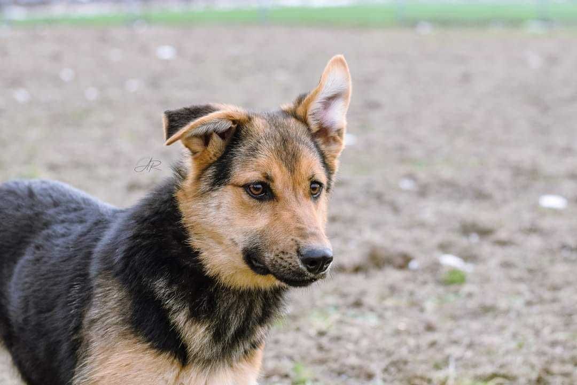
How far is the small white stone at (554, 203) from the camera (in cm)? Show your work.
Edge pixels: (538, 200), (567, 203)
Real size ≈ 37.0 cm
Size in the image = √((567 − 538)² + (203 − 200)²) = 29 px
Focal length ≈ 710 px
Depth = focal length × real size / size in the image = 710 × 37.0 / 29 = 905.9 cm
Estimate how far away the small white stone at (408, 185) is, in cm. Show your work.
Edge pixels: (398, 184), (416, 184)
Real size ≈ 24.4 cm
Size in the image = 416 − 398 = 18 px
Depth = focal length × real size / size in the image = 710 × 24.4 / 18 = 962.4 cm
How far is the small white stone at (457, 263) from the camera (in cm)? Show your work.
Edge pixels: (437, 257), (473, 267)
Real size ≈ 37.7 cm
Size in the image = √((473 − 437)² + (267 − 257)²) = 37 px
Depth = focal length × real size / size in the image = 710 × 37.7 / 37 = 723.4 cm
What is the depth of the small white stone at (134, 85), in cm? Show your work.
Edge pixels: (124, 85), (141, 85)
Real size ≈ 34.0 cm
Size in the image = 141 − 124 = 17 px
Depth = focal length × real size / size in the image = 710 × 34.0 / 17 = 1420.0 cm
